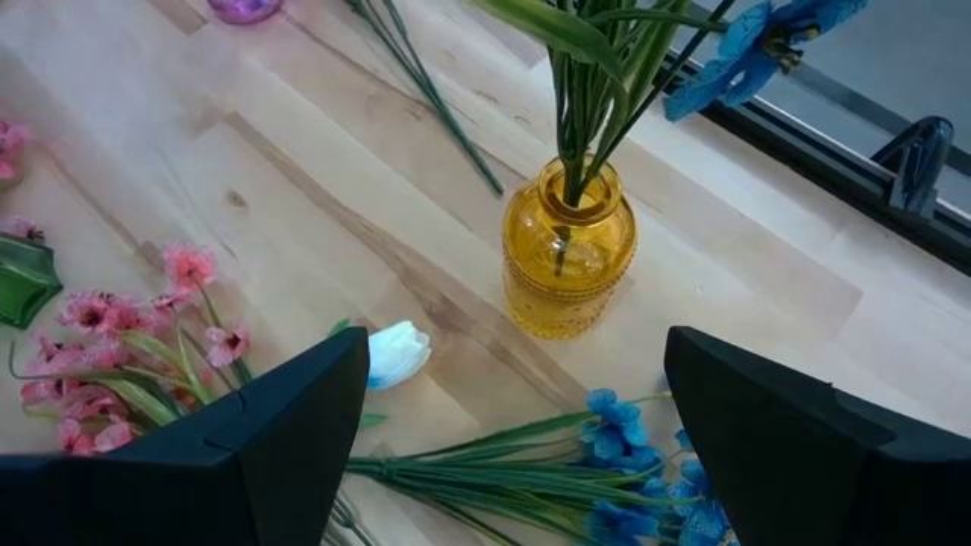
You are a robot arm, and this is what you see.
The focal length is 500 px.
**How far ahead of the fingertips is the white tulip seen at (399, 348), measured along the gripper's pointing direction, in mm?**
156 mm

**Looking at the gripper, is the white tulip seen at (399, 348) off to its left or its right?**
Left

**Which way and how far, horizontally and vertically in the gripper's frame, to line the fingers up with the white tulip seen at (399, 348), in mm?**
Left by 63 mm, then down by 84 mm

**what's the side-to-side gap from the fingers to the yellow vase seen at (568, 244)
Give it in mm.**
Right by 24 mm

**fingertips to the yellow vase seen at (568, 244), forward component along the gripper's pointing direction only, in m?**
0.12 m

